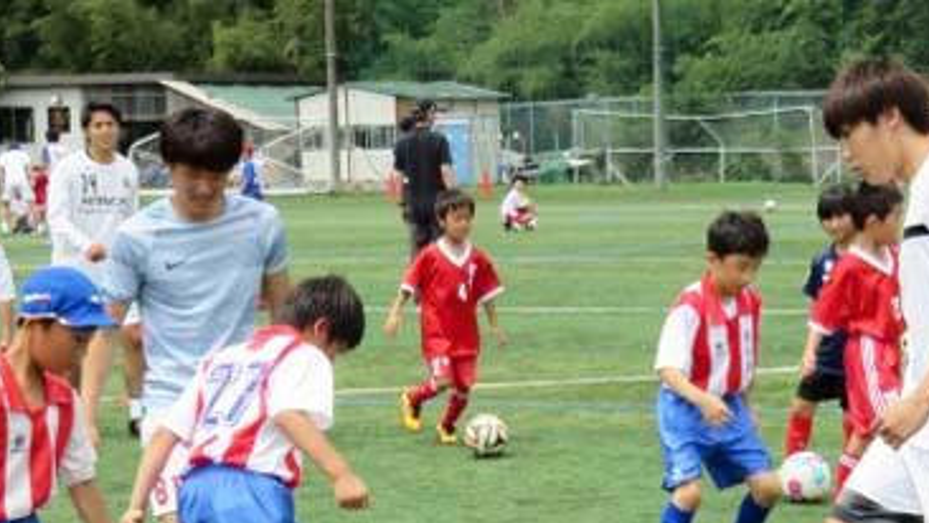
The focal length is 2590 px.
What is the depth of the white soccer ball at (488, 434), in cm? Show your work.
Edge pixels: (462, 434), (509, 434)
True size ≈ 29.5 cm
Size in pixels = 509 - 462 = 47 px
Depth = focal length · true size / size in pixels = 2590 · 29.5 / 47 = 1625.6 cm
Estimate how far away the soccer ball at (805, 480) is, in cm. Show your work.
Edge pixels: (778, 476), (833, 476)
True size ≈ 27.9 cm
Size in pixels = 833 - 778 = 55 px
Depth = focal length · true size / size in pixels = 2590 · 27.9 / 55 = 1313.8 cm
